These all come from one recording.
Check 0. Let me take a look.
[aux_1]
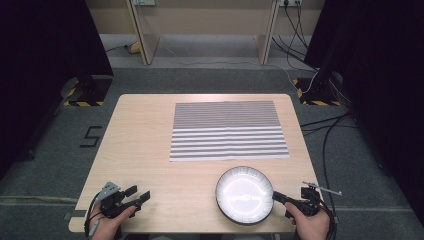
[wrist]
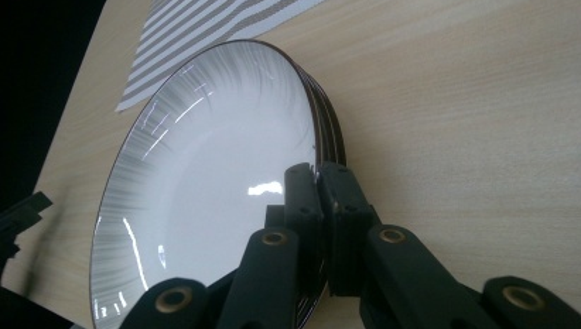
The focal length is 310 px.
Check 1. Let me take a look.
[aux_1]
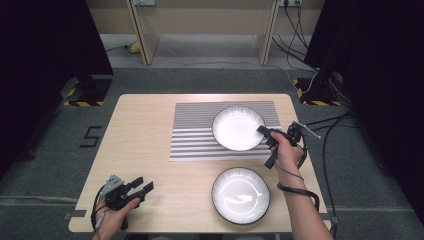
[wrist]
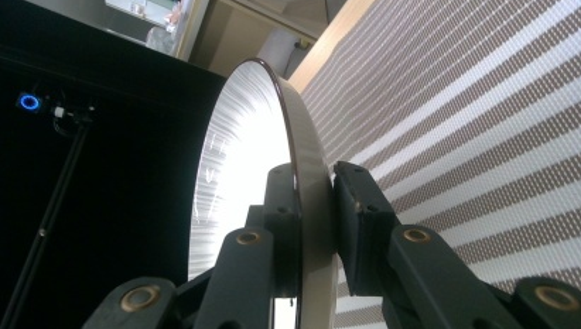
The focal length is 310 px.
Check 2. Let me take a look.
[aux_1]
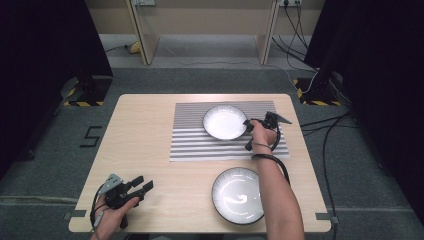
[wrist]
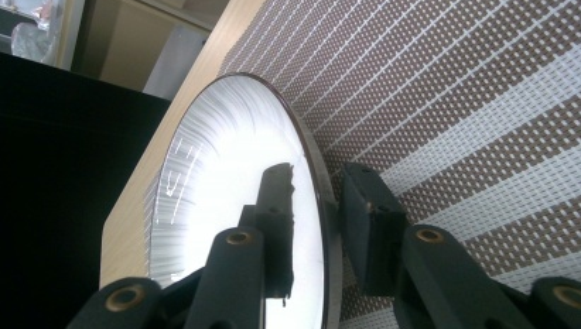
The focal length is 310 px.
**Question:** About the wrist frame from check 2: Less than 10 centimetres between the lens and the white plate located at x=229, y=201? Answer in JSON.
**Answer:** {"estimate": false}

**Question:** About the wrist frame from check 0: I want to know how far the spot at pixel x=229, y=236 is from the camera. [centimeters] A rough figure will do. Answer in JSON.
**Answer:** {"estimate_cm": 19}

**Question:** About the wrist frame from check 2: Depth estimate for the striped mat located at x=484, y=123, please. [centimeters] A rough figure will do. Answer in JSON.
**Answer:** {"estimate_cm": 10}

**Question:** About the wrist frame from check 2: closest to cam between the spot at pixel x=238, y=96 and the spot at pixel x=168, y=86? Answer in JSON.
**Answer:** {"estimate": "spot at pixel x=238, y=96"}

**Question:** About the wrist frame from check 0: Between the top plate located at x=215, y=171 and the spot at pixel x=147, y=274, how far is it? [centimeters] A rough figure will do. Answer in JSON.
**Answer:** {"estimate_cm": 9}

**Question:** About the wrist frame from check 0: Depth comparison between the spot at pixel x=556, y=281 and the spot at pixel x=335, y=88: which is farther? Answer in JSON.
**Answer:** {"estimate": "spot at pixel x=335, y=88"}

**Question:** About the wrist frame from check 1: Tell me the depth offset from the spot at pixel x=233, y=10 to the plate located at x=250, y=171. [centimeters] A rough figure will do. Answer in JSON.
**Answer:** {"estimate_cm": -127}

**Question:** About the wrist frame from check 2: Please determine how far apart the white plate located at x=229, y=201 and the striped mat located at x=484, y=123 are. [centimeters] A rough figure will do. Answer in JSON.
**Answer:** {"estimate_cm": 15}

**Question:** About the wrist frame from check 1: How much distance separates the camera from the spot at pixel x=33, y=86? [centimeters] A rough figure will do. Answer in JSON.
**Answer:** {"estimate_cm": 127}

